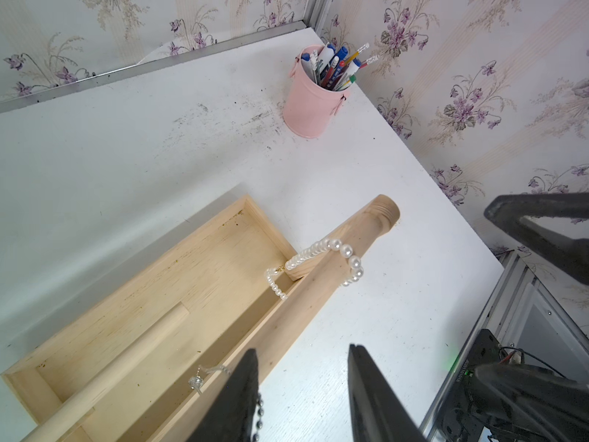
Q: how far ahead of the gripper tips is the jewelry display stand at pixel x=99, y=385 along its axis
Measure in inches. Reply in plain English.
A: The forward distance from the fingertips along the tool axis to the jewelry display stand at pixel x=99, y=385 is 1.7 inches.
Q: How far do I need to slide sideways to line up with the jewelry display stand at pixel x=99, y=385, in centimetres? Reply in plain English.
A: The lateral offset of the jewelry display stand at pixel x=99, y=385 from the gripper fingertips is 14.5 centimetres left.
